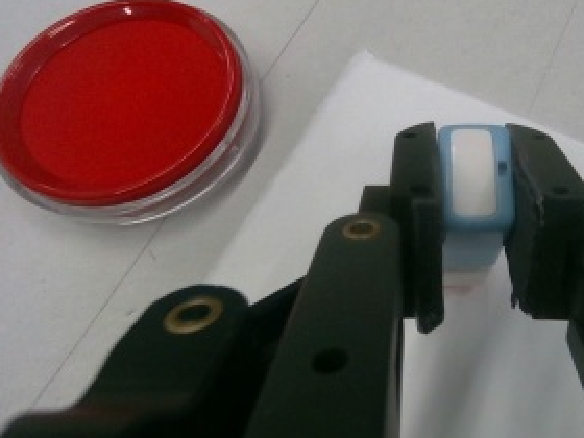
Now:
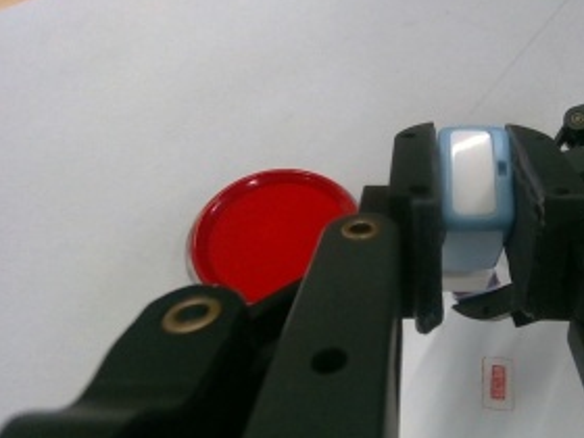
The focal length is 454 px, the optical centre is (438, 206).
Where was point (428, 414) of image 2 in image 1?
hidden
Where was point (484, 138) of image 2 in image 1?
moved
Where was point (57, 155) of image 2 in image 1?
out of view
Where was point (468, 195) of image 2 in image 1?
moved
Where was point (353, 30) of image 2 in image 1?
out of view
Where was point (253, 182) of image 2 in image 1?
[72, 28]
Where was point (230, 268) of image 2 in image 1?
[56, 153]
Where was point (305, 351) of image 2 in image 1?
on the gripper
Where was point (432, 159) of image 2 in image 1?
on the gripper
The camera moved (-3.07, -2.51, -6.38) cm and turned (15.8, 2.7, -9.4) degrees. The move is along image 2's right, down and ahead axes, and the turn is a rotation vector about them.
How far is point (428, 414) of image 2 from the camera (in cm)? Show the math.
Same point in image 1: hidden, so can't triangulate
Estimated depth ≈ 18.4 cm
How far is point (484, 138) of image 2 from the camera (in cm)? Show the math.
Same point in image 1: it moved, so can't triangulate
Estimated depth ≈ 10.9 cm
